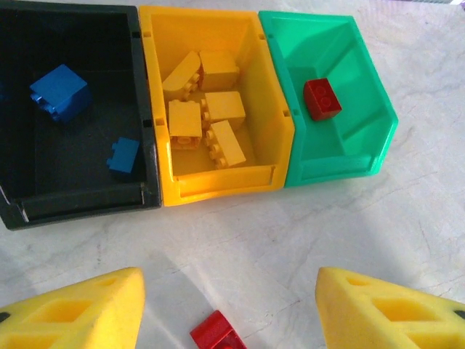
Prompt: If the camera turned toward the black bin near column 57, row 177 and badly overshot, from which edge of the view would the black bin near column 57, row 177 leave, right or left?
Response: Right

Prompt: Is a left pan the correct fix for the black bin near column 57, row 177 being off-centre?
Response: Yes

